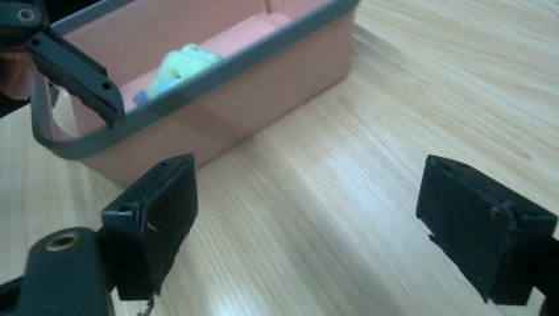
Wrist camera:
- Distance of the surface at 131,210 from the lens?
- 0.064m
- closer to camera: the surface at 382,282 or the surface at 468,154?
- The surface at 382,282
- Please report the distance between the lens and the surface at 282,162.
- 0.242m
